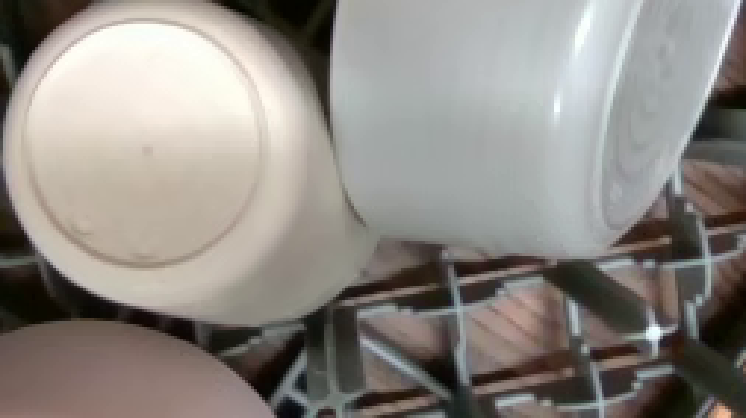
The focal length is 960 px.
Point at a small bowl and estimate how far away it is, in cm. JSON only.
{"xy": [169, 151], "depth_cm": 17.3}
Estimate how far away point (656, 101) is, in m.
0.19
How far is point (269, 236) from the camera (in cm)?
18.0
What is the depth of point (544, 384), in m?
0.30
